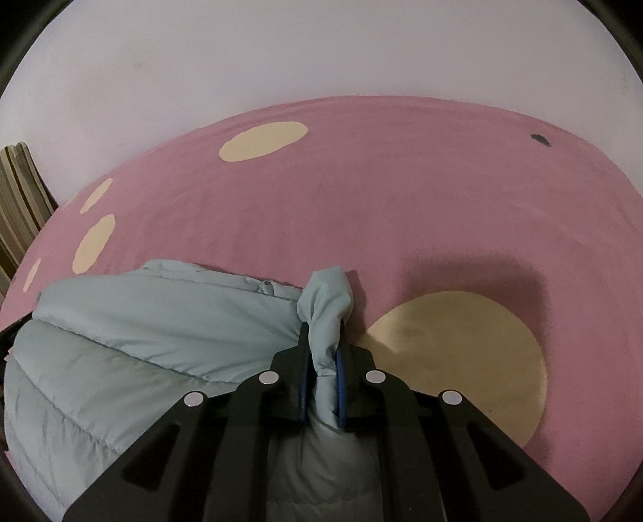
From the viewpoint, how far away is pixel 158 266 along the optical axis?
15.3cm

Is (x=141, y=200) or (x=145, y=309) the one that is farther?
(x=141, y=200)

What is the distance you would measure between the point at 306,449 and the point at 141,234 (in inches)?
9.01

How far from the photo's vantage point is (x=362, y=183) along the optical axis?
0.579 feet

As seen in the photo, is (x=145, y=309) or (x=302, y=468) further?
(x=145, y=309)

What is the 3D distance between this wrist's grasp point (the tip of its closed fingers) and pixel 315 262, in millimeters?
42

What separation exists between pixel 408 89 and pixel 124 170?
0.562 m

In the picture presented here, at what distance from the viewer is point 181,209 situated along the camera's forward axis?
0.200 m

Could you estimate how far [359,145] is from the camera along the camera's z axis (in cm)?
21.5

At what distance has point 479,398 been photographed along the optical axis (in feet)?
0.263

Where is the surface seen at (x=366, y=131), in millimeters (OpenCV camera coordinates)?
(48, -151, 233)

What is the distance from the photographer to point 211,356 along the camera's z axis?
0.107m

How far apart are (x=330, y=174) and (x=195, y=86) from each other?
1.260ft

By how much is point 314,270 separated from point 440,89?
0.394 metres

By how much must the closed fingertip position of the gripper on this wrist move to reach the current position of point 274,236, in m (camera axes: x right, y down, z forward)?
(-0.032, -0.058, 0.026)

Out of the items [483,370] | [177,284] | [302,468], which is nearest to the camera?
[302,468]

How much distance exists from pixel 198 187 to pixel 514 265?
0.898ft

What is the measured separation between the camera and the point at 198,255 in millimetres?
157

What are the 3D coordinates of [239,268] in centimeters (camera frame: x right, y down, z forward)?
(-5.0, -0.1, 14.3)

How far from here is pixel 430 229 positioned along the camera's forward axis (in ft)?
0.462

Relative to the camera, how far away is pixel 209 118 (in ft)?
1.230

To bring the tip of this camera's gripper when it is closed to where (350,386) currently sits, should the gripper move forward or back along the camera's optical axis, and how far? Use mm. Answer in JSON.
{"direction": "back", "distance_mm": 57}

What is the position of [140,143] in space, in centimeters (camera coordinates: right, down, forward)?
(-43.3, -30.4, 41.0)

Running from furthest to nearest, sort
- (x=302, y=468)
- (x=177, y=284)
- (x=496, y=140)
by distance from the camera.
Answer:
(x=496, y=140)
(x=177, y=284)
(x=302, y=468)

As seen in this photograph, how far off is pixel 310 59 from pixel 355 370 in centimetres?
42.6

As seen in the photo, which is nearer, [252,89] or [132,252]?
[132,252]

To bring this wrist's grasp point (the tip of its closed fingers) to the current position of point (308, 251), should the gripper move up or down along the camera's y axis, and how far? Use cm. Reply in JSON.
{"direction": "up", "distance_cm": 4.8}
